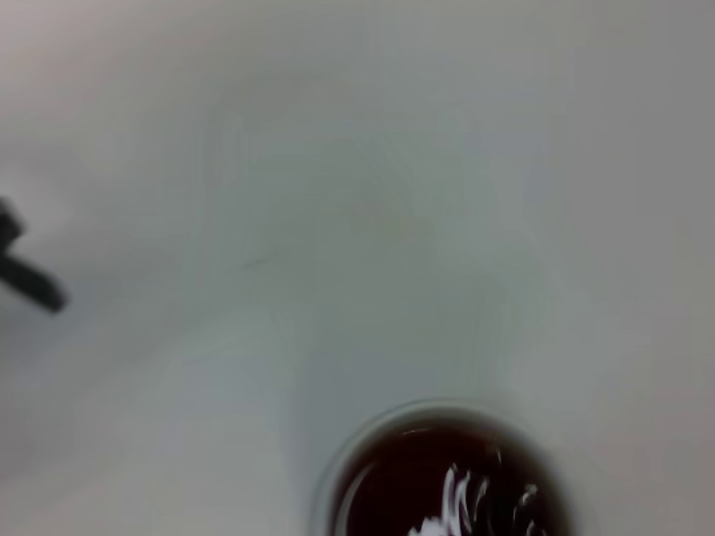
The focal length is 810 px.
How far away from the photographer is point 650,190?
0.355 meters

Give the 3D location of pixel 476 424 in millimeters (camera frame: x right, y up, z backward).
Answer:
(48, -63, -323)

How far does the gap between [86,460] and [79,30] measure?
20.6 cm

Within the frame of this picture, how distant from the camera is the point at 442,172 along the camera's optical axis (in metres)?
0.363

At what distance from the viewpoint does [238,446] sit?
0.325m

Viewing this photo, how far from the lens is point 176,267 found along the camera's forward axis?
0.352 metres

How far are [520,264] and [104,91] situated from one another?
0.209 metres

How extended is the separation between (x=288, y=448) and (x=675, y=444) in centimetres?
15.3

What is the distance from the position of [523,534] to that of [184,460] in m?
0.136

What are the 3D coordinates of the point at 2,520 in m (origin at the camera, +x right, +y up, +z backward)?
(-0.140, -0.100, -0.320)

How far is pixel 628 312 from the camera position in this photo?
13.26 inches

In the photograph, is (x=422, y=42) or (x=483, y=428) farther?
(x=422, y=42)

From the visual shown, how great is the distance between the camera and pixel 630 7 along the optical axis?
387 mm

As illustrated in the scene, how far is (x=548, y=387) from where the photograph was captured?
32.8cm

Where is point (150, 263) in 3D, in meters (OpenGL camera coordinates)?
(-0.090, 0.002, -0.353)

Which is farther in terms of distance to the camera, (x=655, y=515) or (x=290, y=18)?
(x=290, y=18)

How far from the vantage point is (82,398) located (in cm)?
33.5

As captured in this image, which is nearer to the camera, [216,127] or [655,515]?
[655,515]

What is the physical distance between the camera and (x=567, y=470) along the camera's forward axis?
0.317 m

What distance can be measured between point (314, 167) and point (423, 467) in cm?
14.1

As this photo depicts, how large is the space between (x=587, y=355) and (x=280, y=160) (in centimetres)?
15.9
